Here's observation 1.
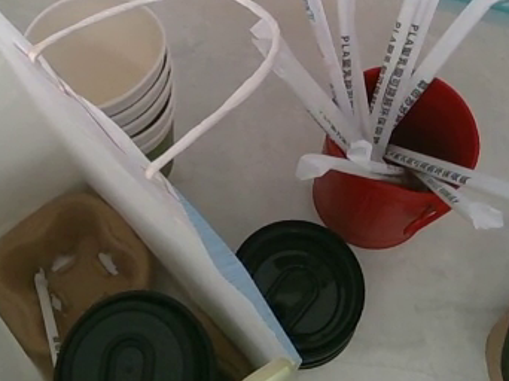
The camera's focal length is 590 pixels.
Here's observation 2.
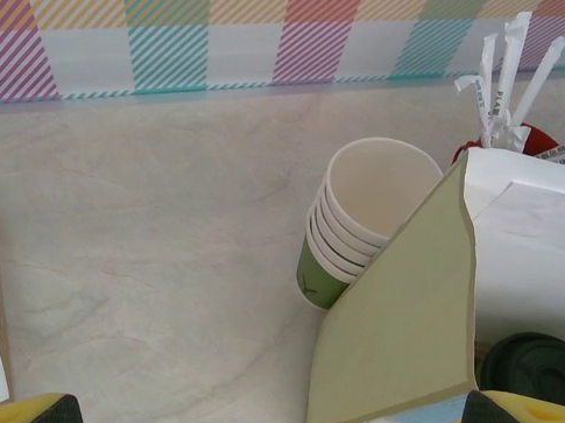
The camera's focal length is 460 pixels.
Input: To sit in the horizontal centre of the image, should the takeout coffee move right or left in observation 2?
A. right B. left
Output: B
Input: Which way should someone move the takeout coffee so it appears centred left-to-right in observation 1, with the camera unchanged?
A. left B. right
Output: B
